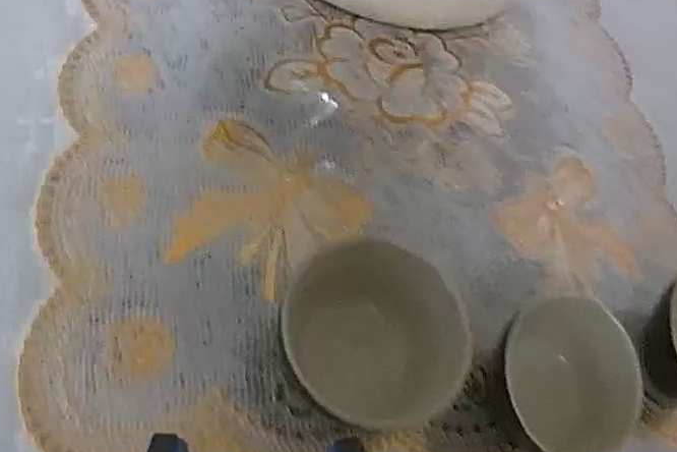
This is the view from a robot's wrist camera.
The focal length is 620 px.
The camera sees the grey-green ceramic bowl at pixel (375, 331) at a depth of 20 centimeters.
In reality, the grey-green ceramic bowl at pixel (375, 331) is 6 centimeters wide.
